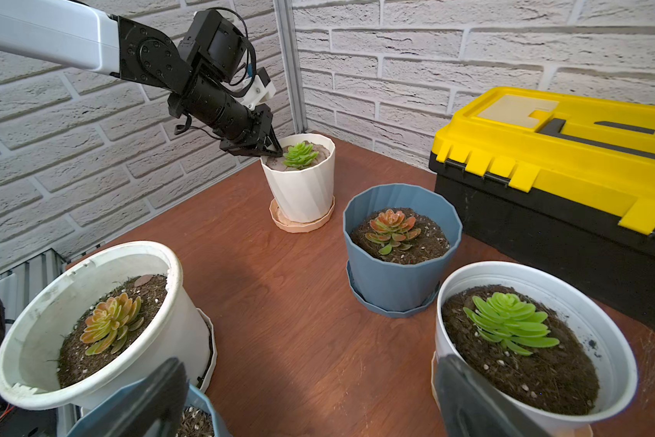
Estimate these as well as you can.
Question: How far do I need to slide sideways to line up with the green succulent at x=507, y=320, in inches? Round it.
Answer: Right 7 in

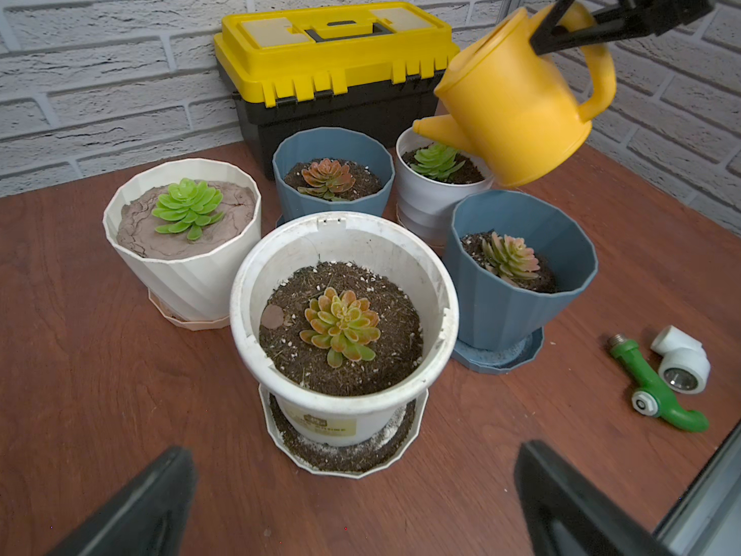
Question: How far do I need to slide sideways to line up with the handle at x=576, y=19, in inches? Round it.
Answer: Right 7 in

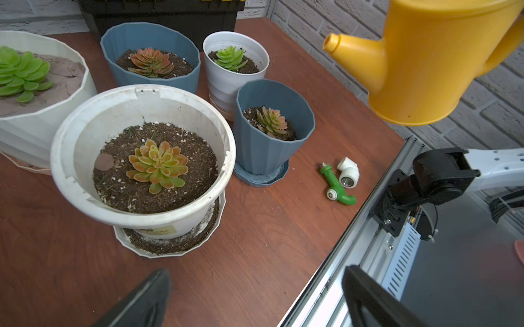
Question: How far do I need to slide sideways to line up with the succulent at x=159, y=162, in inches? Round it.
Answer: Left 4 in

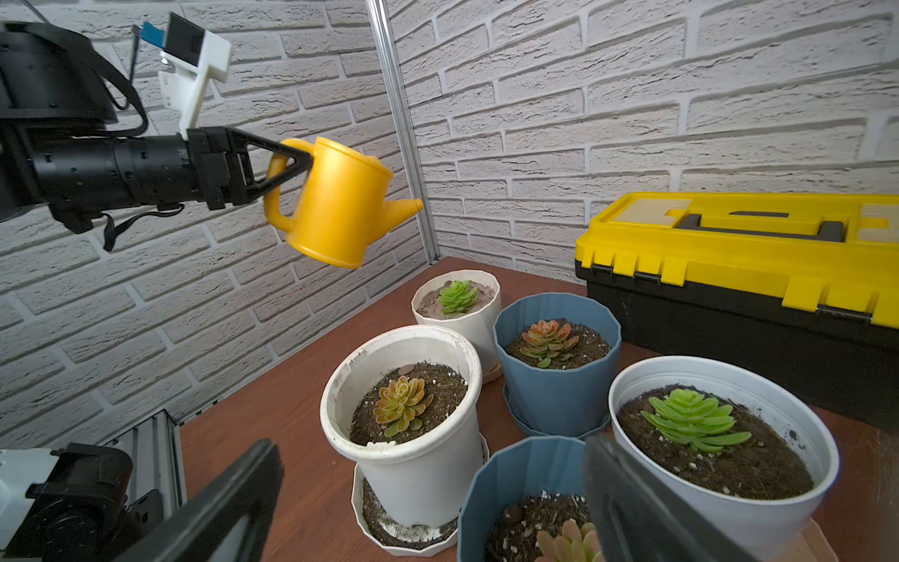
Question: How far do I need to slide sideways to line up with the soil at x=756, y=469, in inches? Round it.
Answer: Right 9 in

